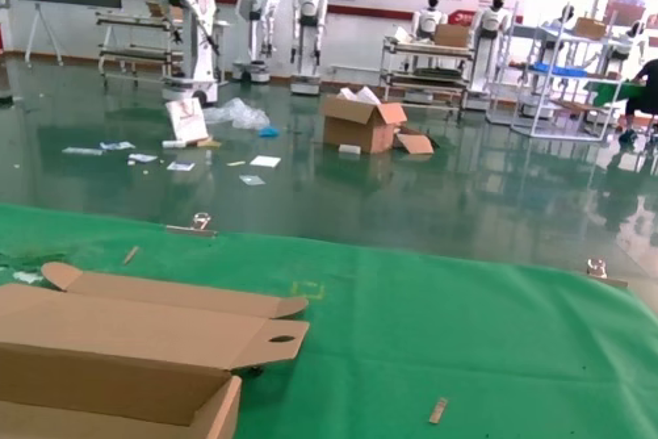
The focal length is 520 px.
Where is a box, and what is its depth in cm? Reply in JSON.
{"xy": [55, 398], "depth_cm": 40.2}
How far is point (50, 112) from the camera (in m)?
4.369
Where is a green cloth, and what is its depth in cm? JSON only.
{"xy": [554, 369], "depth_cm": 51.4}
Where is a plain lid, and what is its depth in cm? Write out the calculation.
Position in the image: (67, 277)
Opposite edges: (44, 274), (301, 312)
Apparent size = sqrt((301 - 44)**2 + (312 - 274)**2) = 260 px
Physical size ~ 28.9 cm
Depth = focal length * physical size / apparent size = 520 * 28.9 / 260 = 57.8 cm
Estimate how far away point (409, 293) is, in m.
0.634
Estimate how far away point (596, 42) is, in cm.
494.3
